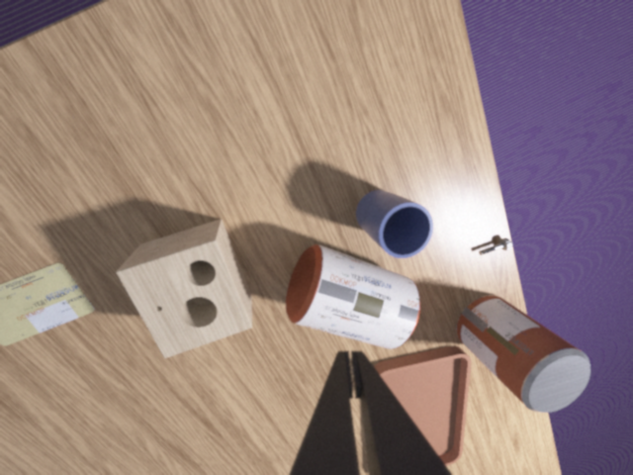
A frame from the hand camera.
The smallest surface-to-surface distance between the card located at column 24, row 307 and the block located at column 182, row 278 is 64 millimeters.
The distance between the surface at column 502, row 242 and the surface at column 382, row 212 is 185 millimeters.
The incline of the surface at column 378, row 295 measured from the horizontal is 36°.
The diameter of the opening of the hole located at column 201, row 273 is 22 millimeters.
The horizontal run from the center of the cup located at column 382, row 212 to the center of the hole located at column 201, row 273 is 168 millimeters.
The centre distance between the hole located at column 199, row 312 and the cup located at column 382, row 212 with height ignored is 181 millimeters.
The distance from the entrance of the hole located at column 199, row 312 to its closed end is 35 millimeters.
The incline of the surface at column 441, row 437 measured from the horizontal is 0°.
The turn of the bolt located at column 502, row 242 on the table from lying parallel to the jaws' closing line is 15°.
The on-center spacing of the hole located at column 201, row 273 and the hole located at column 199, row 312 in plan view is 34 millimeters.
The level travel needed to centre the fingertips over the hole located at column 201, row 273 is 79 millimeters.
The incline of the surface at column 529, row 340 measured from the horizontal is 90°.
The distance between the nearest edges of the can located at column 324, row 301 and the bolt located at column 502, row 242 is 99 millimeters.
